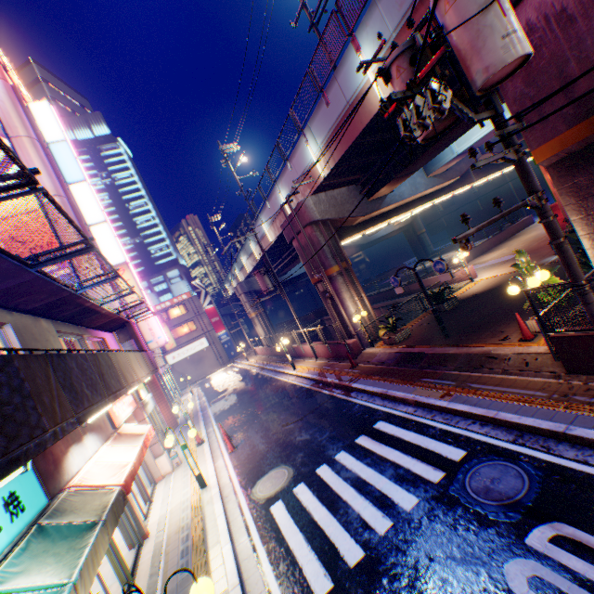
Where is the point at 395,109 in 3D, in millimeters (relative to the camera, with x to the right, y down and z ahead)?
(1647, -3116, 4949)

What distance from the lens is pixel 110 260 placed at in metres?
22.3

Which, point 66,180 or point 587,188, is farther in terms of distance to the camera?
point 66,180

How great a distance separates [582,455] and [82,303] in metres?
12.7

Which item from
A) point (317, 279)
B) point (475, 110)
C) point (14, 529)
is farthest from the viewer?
point (317, 279)

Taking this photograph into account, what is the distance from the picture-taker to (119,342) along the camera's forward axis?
16.8m

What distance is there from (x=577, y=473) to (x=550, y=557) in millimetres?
1620

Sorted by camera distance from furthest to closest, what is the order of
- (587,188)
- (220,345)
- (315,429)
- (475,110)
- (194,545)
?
(220,345)
(315,429)
(194,545)
(587,188)
(475,110)

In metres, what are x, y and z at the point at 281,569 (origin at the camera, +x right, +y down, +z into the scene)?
(-0.30, 5.38, 5.87)

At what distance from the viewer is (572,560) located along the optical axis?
153 inches

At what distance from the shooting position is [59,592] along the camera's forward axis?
10.5 feet

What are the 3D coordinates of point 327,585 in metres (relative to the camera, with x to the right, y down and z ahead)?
(0.52, 4.98, 5.13)

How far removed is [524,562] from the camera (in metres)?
4.10

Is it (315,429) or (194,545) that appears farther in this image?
(315,429)

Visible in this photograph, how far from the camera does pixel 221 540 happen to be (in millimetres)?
7195

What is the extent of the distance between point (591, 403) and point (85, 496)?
9722mm

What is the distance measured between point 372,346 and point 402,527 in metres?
11.0

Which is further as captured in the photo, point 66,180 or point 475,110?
point 66,180

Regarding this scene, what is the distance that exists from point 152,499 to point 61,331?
274 inches

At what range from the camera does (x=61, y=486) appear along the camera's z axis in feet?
17.6

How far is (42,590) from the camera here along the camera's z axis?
3.21 metres

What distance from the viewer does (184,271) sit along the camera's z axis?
73500 millimetres

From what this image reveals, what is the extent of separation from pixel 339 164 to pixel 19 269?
13177 mm
